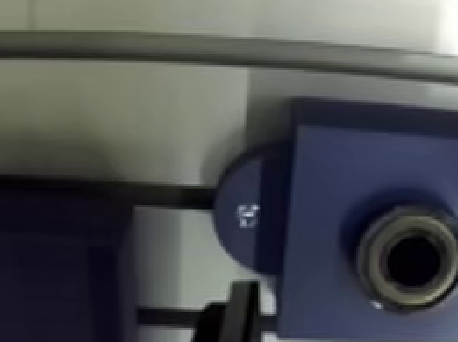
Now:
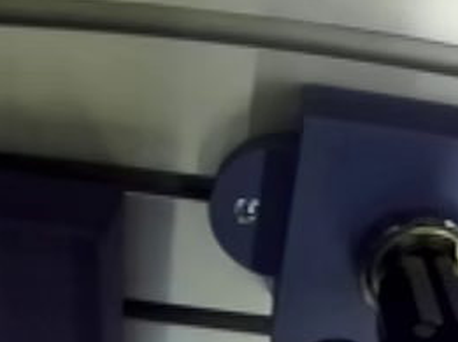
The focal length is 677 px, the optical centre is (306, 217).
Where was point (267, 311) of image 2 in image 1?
[271, 309]
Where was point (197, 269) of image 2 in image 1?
[204, 273]
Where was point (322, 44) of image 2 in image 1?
[308, 61]
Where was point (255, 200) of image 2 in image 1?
[255, 206]
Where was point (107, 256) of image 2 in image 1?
[124, 266]
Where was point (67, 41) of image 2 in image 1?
[74, 70]
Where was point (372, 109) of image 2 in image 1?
[358, 117]
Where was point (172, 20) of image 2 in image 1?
[171, 46]
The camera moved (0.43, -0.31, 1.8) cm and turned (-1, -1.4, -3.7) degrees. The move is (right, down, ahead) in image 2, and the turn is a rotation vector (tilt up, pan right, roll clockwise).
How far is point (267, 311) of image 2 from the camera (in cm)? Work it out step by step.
In image 1: (271, 309)
Lens distortion: small
With the camera's turn undone = (271, 309) rotated by (1, 1.4, 3.7) degrees = (282, 295)
Parallax in y = 295 - 311 = -16 px
Pixels from centre = 295 - 217 = 78 px
Depth = (focal length × move down - pixels from centre × move ahead) / parallax = (677 × (-0.31) - 78 × 1.8) / (-16) = (-209.87 - 140.4) / (-16) = -350.27 / (-16) = 21.9 cm
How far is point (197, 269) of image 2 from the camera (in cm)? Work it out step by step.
In image 1: (204, 273)
Lens distortion: small
With the camera's turn undone = (204, 273) rotated by (1, 1.4, 3.7) degrees = (218, 255)
Parallax in x = 218 - 197 = 21 px
Pixels from centre = 218 - 306 = -88 px
Depth = (focal length × move right - pixels from centre × move ahead) / parallax = (677 × 0.43 - (-88) × 1.8) / 21 = (291.11 - (-158.4)) / 21 = 449.51 / 21 = 21.4 cm
